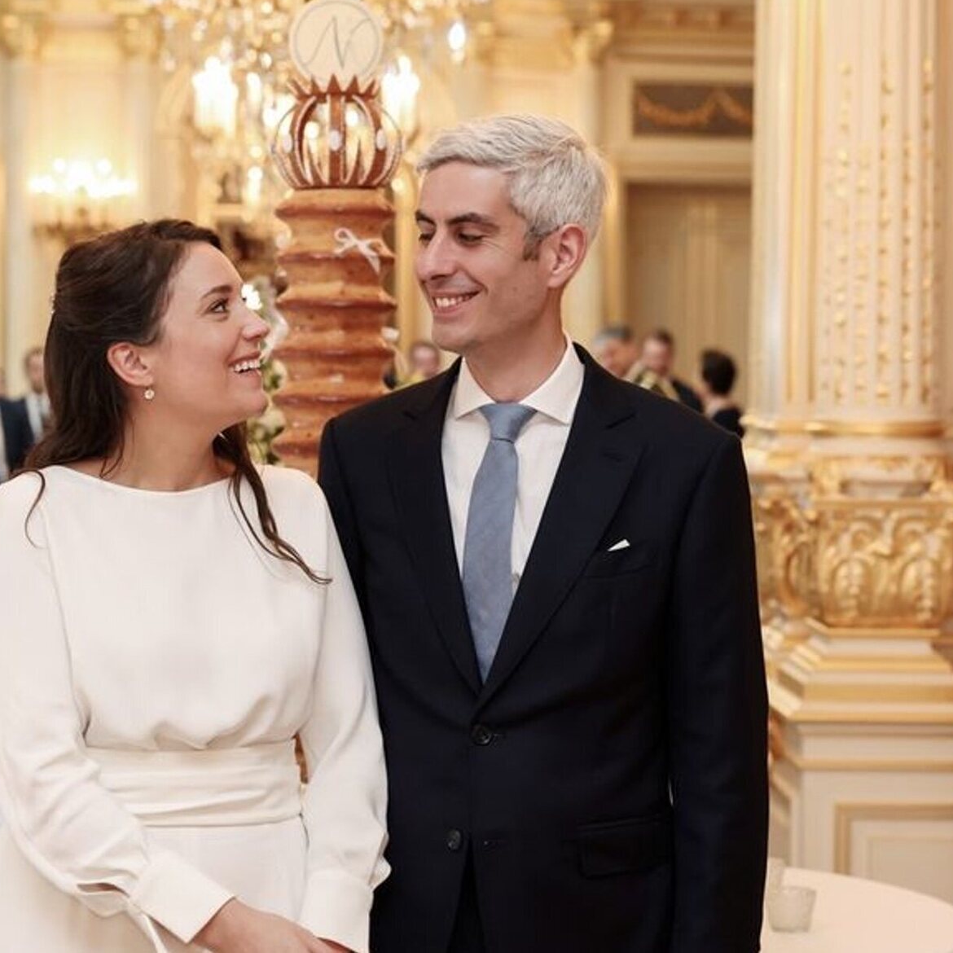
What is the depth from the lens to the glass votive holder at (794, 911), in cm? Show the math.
Edges: (766, 908), (814, 908)
Actual size across the line of sight ≈ 7.4 cm
Apparent size = 814 - 766 = 48 px
Focal length ≈ 2240 px
Depth = focal length · actual size / apparent size = 2240 · 7.4 / 48 = 345.3 cm
